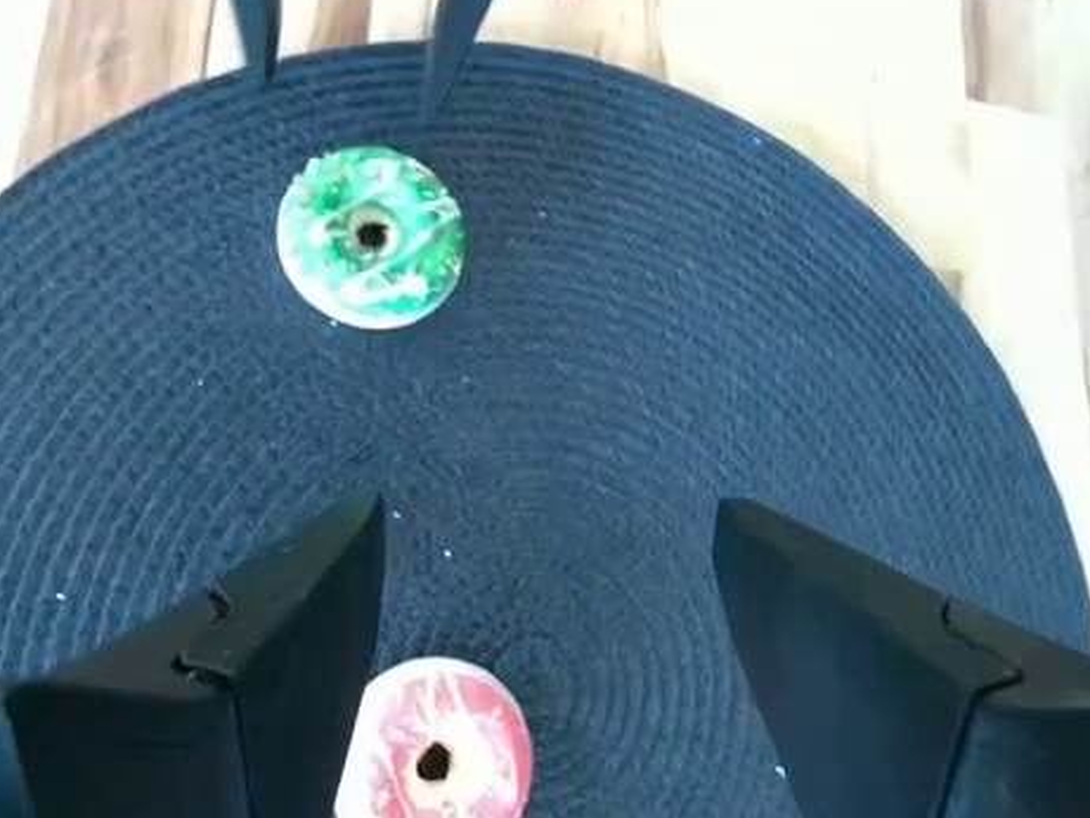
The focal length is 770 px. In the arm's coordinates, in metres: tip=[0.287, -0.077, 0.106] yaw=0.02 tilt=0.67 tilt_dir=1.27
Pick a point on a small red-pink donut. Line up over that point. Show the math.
Small red-pink donut: pixel (440, 745)
Where the gripper would land: (445, 575)
Error right in the picture ≈ -0.003 m
Error up in the picture ≈ -0.040 m
Picture right, in the arm's axes = (cos(yaw), sin(yaw)) = (cos(0.02), sin(0.02)) = (1.000, 0.020)
Picture up, in the arm's axes = (-sin(yaw), cos(yaw)) = (-0.020, 1.000)
Move = error right × picture right + error up × picture up = -0.003 × (1.000, 0.020) + (-0.040) × (-0.020, 1.000) = (-0.002, -0.040) m
Target = tip + move = (0.287, -0.077) + (-0.002, -0.040) = (0.285, -0.117) m
Distance to move = √((-0.002)² + (-0.040)²) = 0.040 m
Lined up before moving (within 0.02 m)? 0.040 ≥ 0.02, so no
